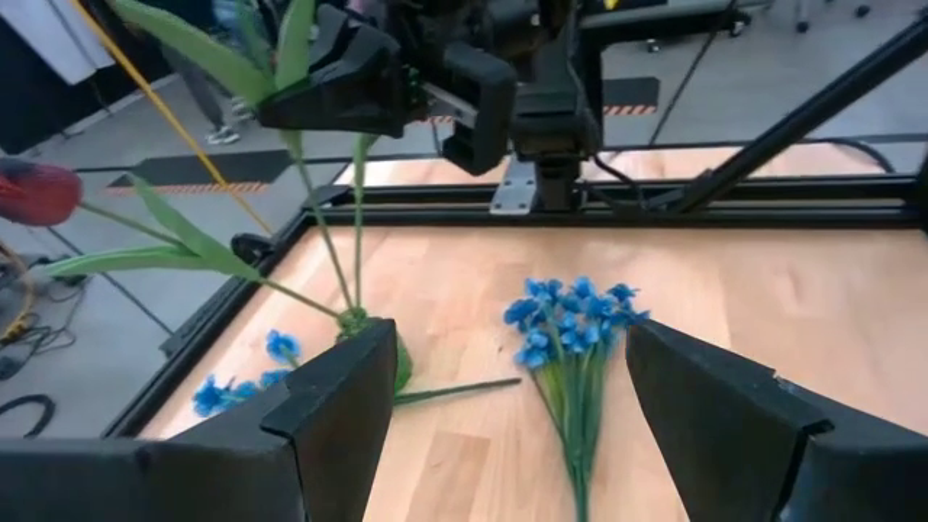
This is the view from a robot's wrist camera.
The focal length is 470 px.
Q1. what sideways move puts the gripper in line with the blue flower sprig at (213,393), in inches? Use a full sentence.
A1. The left/right gap between the gripper fingers and the blue flower sprig at (213,393) measures 9.4 in to the left.

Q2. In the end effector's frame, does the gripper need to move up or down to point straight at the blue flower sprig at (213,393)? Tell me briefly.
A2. Move down.

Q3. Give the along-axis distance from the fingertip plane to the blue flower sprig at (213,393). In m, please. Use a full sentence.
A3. Depth-wise, along the approach, the blue flower sprig at (213,393) lies in front of the fingers by 0.257 m.

